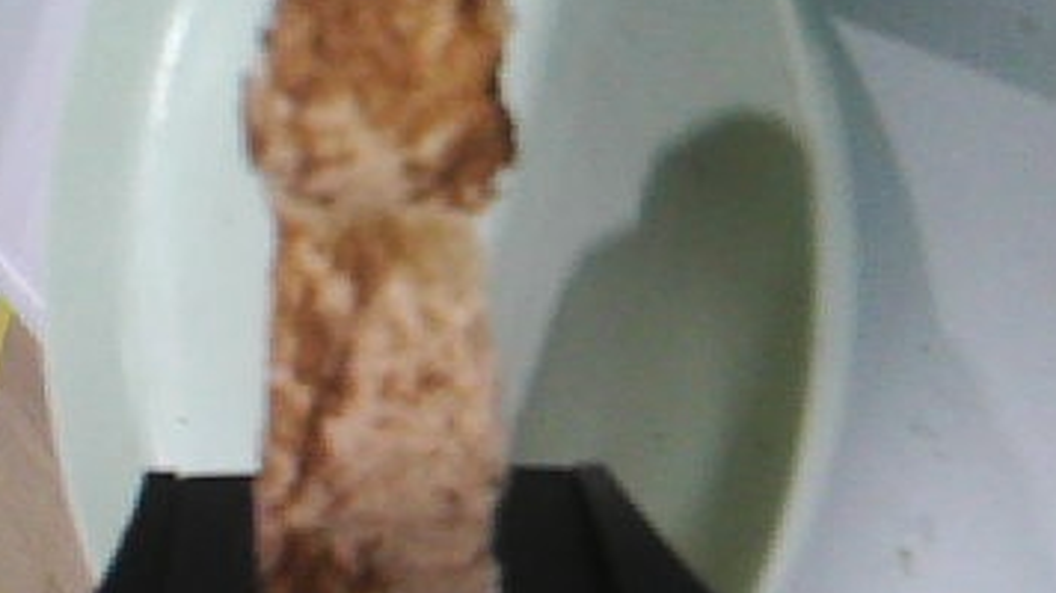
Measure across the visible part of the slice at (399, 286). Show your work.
Physical size ≈ 1.3 cm
Endpoints: (271, 286), (484, 286)
Size in pixels = 484 - 271 = 213 px
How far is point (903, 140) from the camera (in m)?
0.18
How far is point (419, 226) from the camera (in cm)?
8.6
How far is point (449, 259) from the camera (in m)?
0.09
